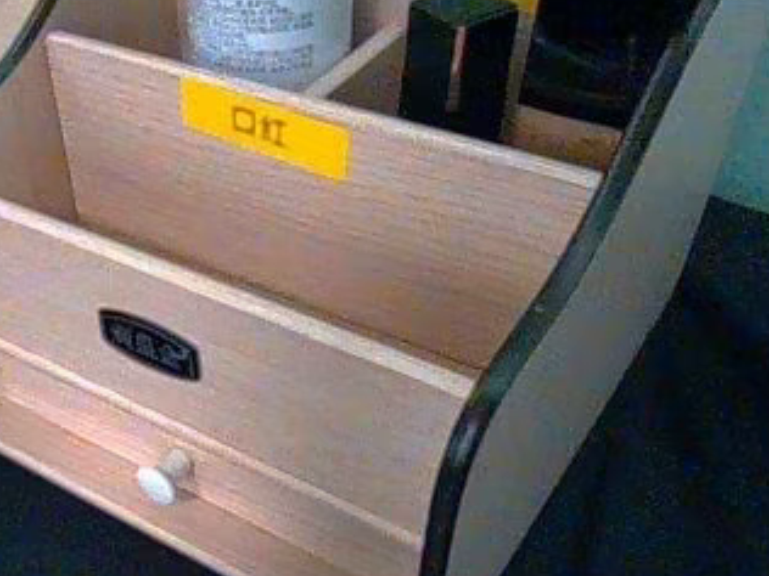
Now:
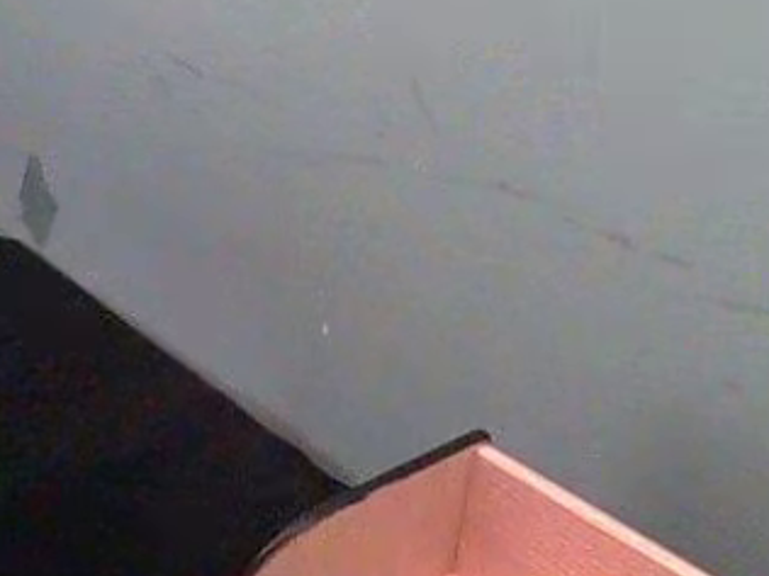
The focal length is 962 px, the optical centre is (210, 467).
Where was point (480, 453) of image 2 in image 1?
out of view
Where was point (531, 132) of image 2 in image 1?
out of view
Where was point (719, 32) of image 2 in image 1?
out of view
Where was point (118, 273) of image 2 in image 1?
out of view
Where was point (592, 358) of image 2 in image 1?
out of view
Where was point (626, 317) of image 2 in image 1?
out of view
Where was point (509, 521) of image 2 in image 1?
out of view
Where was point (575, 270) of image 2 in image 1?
out of view
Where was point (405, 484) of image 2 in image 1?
out of view
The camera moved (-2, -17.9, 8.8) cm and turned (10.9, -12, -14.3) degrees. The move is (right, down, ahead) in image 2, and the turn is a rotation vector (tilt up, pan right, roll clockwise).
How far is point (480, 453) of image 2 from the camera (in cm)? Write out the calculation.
Match in image 1: out of view, so can't triangulate
Estimated depth: about 30.2 cm
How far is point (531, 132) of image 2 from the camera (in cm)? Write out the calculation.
Match in image 1: out of view, so can't triangulate
Estimated depth: about 34.6 cm
